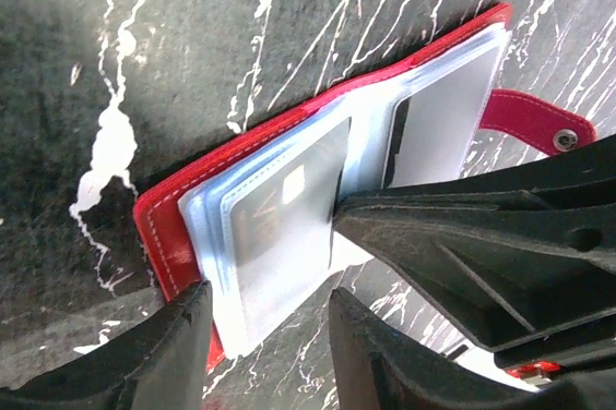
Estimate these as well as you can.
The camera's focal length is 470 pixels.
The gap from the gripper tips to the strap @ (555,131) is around 14 centimetres.
